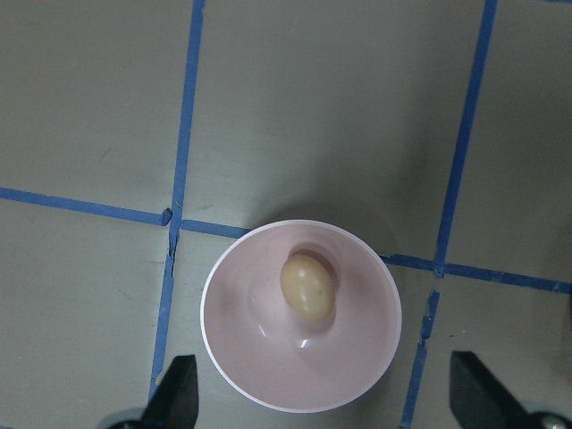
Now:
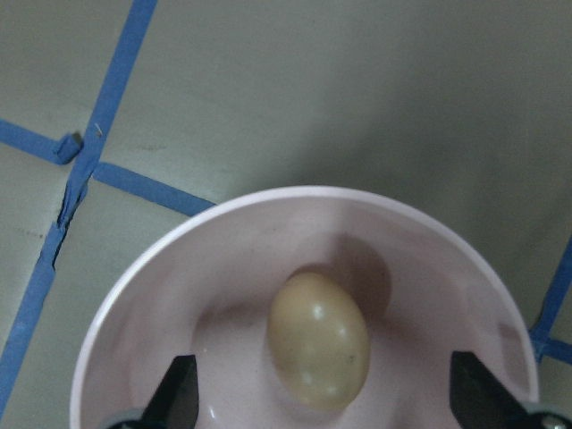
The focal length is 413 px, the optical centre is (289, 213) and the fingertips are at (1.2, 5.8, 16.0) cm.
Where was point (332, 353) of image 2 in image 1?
[312, 292]
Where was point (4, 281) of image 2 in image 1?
[150, 288]
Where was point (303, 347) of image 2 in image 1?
[299, 292]
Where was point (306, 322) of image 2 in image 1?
[298, 280]
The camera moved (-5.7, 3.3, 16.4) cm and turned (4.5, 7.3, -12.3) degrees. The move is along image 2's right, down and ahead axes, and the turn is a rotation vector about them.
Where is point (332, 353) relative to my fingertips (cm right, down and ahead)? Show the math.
Same point in image 1: (312, 292)
Lens distortion: small
With the camera's turn undone = (312, 292) rotated by (-4.5, -7.3, 12.3) degrees = (238, 324)
Parallax in x = 238 - 332 = -94 px
Pixels from centre = 238 - 289 = -51 px
Depth = (focal length * move right - pixels from centre * move ahead) / parallax = (413 * (-5.7) - (-51) * 16.4) / (-94) = (-2354.1 - (-836.4)) / (-94) = -1517.7 / (-94) = 16.1 cm
Right of the camera = (x - centre x) * depth / focal length = (332 - 289) * 16.1 / 413 = 1.7 cm
Down from the camera = (y - centre y) * depth / focal length = (353 - 213) * 16.1 / 413 = 5.5 cm
From the fingertips = (right, down, depth) - fingertips = (1.7, 5.5, 16.1) - (1.2, 5.8, 16.0) = (0.5, -0.3, 0.1) cm
If I closed now, would that point be between the fingertips? yes
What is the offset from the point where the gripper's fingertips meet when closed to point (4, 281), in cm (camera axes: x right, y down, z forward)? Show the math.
Same point in image 1: (150, 288)
Lens distortion: small
With the camera's turn undone = (150, 288) rotated by (-4.5, -7.3, 12.3) degrees = (68, 287)
Parallax in x = 68 - 4 = 64 px
Pixels from centre = 68 - 289 = -221 px
Depth = (focal length * move right - pixels from centre * move ahead) / parallax = (413 * (-5.7) - (-221) * 16.4) / 64 = (-2354.1 - (-3624.4)) / 64 = 1270.3 / 64 = 19.8 cm
Right of the camera = (x - centre x) * depth / focal length = (4 - 289) * 19.8 / 413 = -13.7 cm
Down from the camera = (y - centre y) * depth / focal length = (281 - 213) * 19.8 / 413 = 3.3 cm
From the fingertips = (right, down, depth) - fingertips = (-13.7, 3.3, 19.8) - (1.2, 5.8, 16.0) = (-14.9, -2.5, 3.8) cm
If I closed now, would that point be between the fingertips? no
